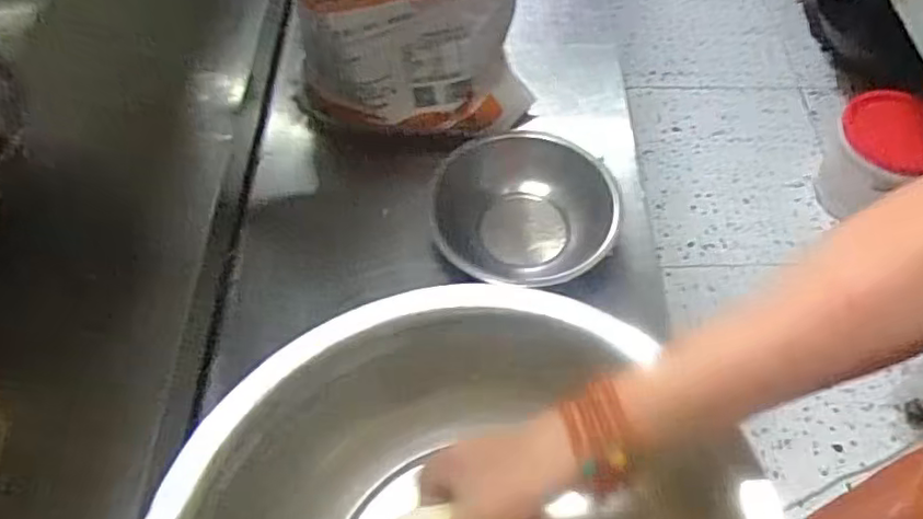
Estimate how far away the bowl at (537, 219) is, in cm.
65.5
